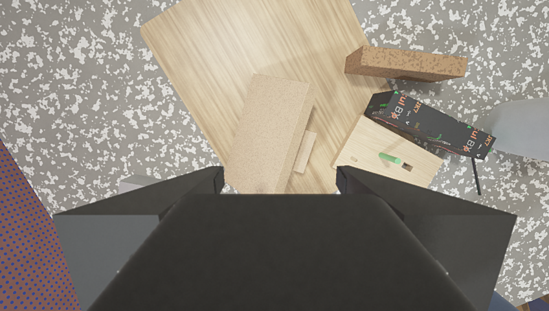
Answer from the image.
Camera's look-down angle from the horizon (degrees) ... 80 degrees
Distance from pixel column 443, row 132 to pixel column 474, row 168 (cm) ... 14.2 cm
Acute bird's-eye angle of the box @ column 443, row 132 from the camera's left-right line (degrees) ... 23 degrees
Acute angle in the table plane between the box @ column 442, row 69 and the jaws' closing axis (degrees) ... 6 degrees
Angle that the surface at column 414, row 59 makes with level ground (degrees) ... 0 degrees
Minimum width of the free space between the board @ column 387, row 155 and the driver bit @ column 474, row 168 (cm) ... 5.7 cm
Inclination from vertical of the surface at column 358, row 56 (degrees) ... 0 degrees
